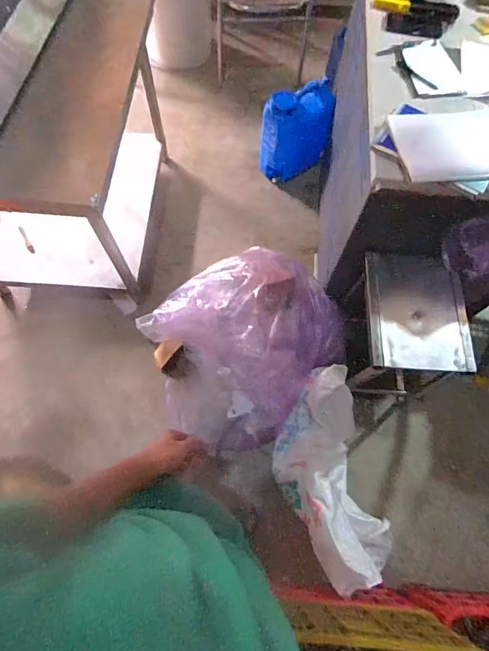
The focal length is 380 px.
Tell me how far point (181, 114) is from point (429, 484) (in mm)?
2425

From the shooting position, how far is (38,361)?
5.616ft

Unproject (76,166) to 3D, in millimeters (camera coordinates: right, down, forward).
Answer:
(-517, -490, 1160)

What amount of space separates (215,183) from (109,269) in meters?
0.76

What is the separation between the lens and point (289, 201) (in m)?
2.04

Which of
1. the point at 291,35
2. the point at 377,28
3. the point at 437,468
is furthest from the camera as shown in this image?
the point at 291,35

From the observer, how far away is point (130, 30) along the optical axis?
124.3cm

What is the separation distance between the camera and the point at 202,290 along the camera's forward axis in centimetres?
145.3

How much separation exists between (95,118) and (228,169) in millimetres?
1041

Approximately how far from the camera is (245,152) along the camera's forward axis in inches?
87.06

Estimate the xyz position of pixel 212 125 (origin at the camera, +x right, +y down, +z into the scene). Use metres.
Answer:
(-0.203, -1.255, 2.365)

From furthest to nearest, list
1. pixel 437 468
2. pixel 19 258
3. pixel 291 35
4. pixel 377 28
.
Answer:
1. pixel 291 35
2. pixel 19 258
3. pixel 437 468
4. pixel 377 28

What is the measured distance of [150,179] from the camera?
1972mm

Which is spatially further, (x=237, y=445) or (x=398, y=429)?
(x=398, y=429)

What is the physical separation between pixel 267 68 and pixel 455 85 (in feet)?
5.13

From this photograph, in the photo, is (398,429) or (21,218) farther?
(21,218)

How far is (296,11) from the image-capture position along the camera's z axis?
2273 mm

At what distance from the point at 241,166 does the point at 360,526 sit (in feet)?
6.00

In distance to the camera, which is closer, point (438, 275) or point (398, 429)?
point (438, 275)

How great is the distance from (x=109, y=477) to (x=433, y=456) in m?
1.44

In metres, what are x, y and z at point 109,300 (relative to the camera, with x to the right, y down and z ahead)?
(-0.624, -0.118, 1.746)

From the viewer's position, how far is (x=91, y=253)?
1.74m

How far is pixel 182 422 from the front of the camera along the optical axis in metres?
1.47
